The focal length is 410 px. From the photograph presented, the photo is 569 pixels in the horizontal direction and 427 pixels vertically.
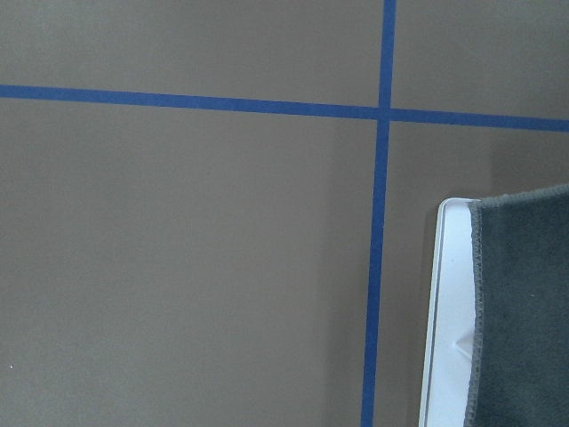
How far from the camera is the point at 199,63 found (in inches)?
12.98

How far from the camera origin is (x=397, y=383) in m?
0.339

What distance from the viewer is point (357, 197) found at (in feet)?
1.101

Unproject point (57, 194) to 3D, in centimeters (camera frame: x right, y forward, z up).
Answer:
(-18.1, 32.8, 1.7)

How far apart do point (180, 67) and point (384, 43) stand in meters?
0.165

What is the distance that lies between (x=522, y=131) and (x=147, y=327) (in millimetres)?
345

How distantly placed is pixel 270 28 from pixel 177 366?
282 millimetres

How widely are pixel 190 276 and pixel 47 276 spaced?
0.372 feet

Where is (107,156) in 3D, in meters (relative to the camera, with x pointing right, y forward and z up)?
(-0.141, 0.328, 0.048)

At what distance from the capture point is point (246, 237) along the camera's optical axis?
33.3 cm

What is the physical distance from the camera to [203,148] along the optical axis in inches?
13.03

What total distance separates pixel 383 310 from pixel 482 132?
16.6cm

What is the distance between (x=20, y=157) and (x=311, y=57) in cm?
24.5

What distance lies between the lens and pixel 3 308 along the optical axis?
32.8cm

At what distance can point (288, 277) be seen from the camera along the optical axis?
13.18 inches

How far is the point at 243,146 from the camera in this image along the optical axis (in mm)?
332

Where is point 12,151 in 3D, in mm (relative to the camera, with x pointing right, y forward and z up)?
(-216, 326, 51)

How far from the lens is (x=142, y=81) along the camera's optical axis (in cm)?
32.8
